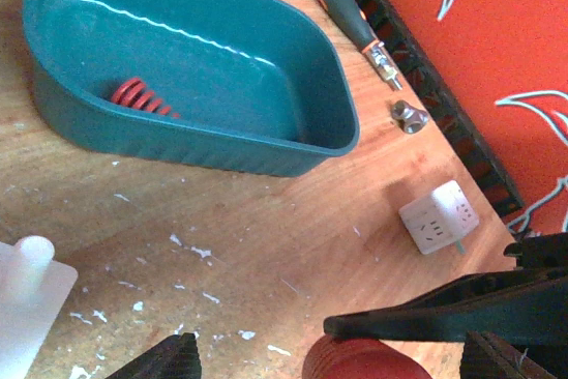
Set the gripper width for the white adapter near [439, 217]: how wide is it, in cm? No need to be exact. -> 7
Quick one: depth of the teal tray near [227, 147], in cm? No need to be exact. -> 28
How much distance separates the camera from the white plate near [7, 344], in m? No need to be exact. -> 0.19
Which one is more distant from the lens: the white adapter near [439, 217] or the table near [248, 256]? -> white adapter
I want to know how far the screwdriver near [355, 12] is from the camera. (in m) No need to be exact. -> 0.54
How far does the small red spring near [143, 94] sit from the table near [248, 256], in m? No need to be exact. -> 0.14
